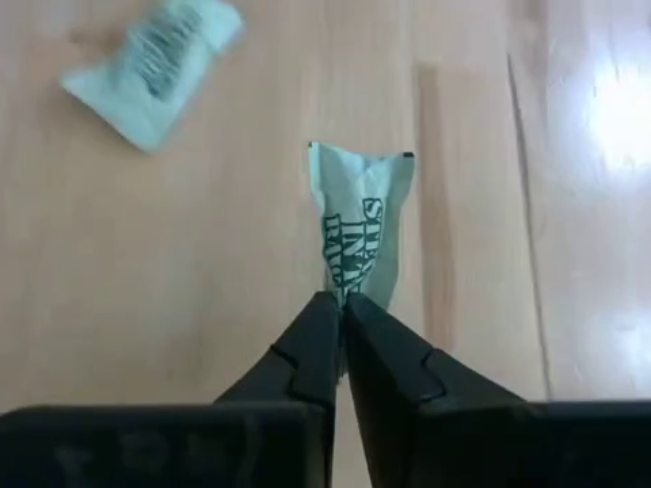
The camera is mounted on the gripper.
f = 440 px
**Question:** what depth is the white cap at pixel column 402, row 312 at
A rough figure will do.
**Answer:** I'd need a view that shows the white cap, and this one doesn't.

